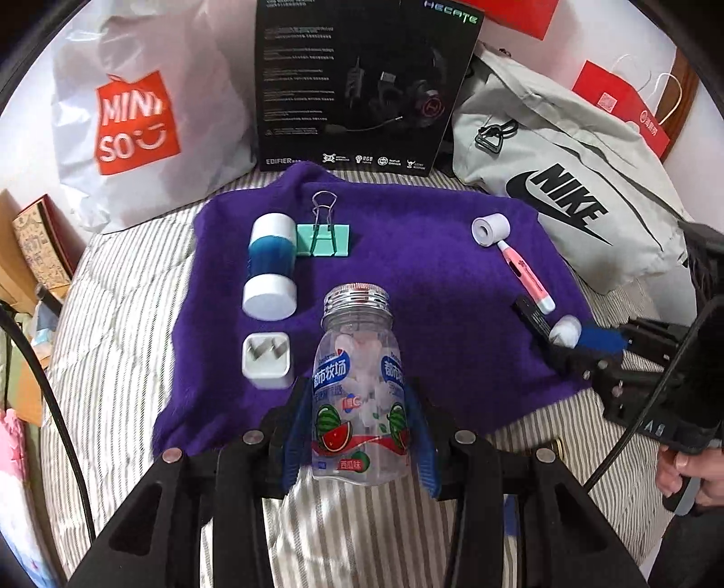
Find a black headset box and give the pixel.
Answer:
(362, 82)

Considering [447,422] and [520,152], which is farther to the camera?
[520,152]

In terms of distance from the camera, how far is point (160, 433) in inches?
4.17

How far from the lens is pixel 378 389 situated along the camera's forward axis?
96mm

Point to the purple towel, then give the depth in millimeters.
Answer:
(407, 271), 227 millimeters

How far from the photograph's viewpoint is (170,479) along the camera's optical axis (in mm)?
52

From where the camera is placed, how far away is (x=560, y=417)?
0.597 ft

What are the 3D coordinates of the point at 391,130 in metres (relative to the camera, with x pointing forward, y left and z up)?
(0.255, -0.036, 0.201)

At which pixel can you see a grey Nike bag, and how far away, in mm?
[565,194], 224 mm

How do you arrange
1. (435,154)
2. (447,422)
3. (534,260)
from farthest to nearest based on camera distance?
1. (435,154)
2. (534,260)
3. (447,422)

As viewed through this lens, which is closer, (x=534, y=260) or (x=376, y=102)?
(x=376, y=102)

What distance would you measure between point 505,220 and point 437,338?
15.0 centimetres

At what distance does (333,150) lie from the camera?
0.271m

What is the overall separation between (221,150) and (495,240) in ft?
0.949

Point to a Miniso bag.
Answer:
(136, 122)

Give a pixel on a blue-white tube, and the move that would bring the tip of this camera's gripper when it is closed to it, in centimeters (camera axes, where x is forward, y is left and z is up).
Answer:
(269, 267), offset (4.1, 5.7, 6.5)

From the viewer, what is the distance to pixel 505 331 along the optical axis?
0.695 feet

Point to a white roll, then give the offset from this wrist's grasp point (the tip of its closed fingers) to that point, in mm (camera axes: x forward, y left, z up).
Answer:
(490,228), offset (107, -128, 117)

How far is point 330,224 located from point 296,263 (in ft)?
0.134

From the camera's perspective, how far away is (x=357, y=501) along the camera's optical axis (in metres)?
0.143

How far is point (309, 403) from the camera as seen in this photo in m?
0.102

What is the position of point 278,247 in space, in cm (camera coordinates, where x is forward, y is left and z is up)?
(18.2, 5.5, 4.6)
